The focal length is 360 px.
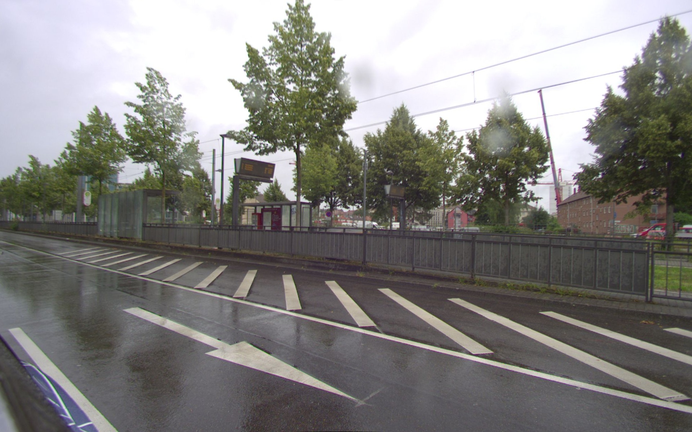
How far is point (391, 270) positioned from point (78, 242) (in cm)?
2461

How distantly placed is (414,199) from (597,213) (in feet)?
208

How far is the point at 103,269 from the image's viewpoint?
11.3 metres

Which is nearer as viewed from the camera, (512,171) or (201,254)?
(201,254)

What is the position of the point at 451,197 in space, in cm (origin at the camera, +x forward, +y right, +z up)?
(3163, 974, 145)

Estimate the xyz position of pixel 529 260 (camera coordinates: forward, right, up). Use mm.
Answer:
(6873, 3613, -842)

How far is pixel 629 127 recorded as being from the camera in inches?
927

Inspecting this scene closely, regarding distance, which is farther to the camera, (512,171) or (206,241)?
(512,171)

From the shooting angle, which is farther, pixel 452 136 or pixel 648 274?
pixel 452 136

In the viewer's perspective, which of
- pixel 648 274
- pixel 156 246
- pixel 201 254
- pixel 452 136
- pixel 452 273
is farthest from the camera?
pixel 452 136

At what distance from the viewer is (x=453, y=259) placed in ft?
25.8

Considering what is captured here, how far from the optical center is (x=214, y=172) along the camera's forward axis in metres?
36.8

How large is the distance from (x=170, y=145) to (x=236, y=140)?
658 centimetres

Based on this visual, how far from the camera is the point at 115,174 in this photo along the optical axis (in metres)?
24.5

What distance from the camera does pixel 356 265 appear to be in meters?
9.46

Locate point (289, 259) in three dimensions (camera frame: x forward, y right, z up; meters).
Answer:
(11.11, -1.57, -1.33)

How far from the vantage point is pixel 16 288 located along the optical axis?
8163mm

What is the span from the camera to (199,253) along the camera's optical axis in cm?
1458

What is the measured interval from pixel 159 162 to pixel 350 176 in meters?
25.9

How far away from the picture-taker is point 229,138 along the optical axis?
14474mm

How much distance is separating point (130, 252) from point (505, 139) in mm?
26546

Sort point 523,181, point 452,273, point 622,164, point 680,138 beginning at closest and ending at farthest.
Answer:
point 452,273 < point 680,138 < point 622,164 < point 523,181

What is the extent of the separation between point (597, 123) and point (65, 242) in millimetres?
39054
